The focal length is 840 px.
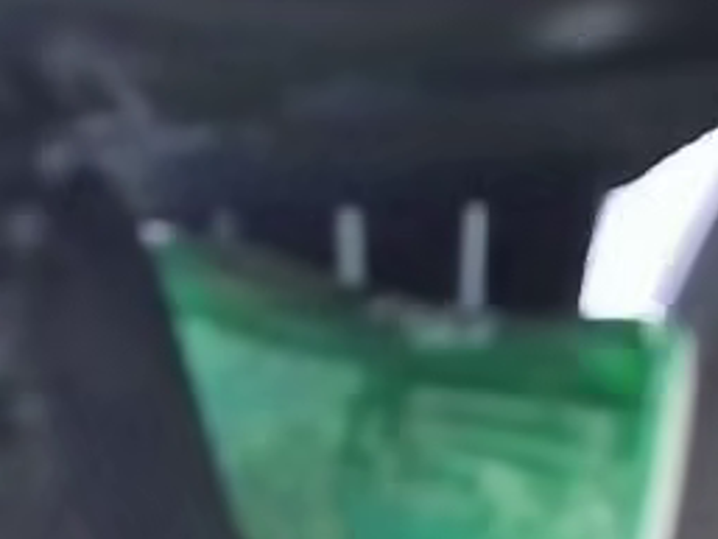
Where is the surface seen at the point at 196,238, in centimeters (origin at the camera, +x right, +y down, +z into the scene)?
(-1.6, -0.3, 8.9)

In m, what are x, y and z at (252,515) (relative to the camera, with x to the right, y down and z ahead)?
(-0.010, 0.023, 0.079)

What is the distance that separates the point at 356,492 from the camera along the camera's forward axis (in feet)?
0.258

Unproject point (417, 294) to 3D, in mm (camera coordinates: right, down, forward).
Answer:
(6, 3, 90)

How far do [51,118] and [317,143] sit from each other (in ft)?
0.056

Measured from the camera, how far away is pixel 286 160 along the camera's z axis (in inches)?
2.55

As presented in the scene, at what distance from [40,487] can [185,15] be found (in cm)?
3.1

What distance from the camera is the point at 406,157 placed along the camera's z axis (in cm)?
6.3

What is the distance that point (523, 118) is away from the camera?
5.8cm

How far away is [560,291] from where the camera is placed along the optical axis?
8.9 centimetres

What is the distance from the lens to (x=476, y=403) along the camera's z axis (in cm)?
7.8

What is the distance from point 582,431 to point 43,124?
49 mm

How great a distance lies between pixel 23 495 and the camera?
0.055 m

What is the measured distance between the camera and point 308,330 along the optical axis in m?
0.084

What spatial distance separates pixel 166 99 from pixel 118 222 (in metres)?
0.010

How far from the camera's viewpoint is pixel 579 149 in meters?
0.062
